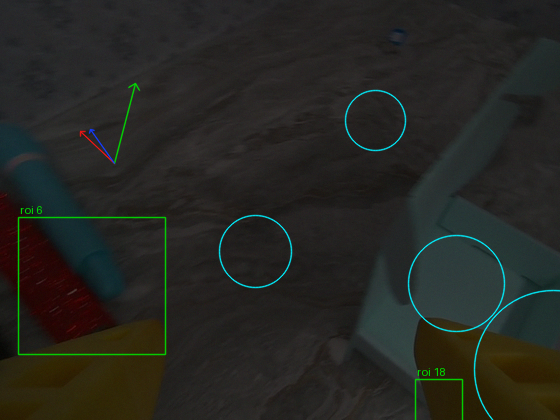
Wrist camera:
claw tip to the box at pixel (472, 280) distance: 0.26 meters.
